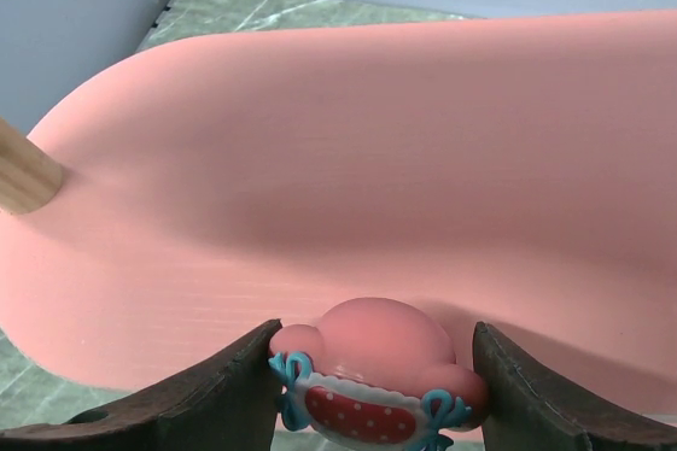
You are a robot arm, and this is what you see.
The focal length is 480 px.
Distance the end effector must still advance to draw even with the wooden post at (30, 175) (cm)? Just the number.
7.8

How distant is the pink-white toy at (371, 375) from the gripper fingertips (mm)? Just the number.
38

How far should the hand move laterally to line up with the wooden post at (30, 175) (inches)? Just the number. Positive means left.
5.9

